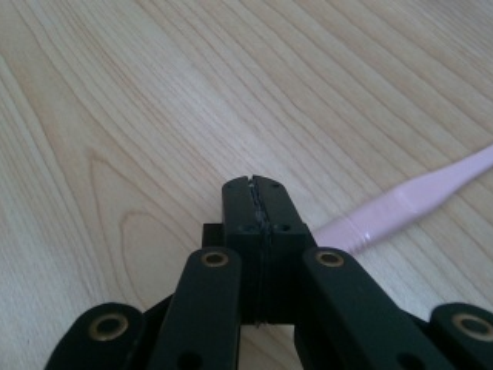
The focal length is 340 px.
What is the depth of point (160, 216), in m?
0.122
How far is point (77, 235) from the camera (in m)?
0.122
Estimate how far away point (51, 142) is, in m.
0.137
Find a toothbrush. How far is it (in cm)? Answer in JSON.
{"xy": [435, 185], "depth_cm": 11.6}
